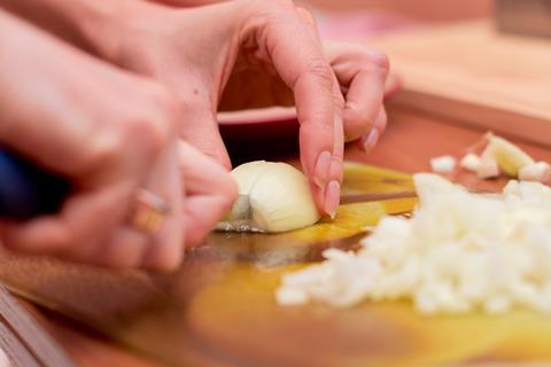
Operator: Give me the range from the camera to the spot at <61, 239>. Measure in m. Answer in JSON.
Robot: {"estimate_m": 0.505}
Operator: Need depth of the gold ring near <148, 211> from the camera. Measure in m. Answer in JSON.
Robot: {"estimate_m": 0.516}
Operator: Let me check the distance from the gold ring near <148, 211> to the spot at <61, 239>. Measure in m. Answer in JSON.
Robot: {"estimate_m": 0.035}
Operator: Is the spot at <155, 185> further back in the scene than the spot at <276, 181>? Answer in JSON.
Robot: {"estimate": false}
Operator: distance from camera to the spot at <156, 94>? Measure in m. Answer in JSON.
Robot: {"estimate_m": 0.511}
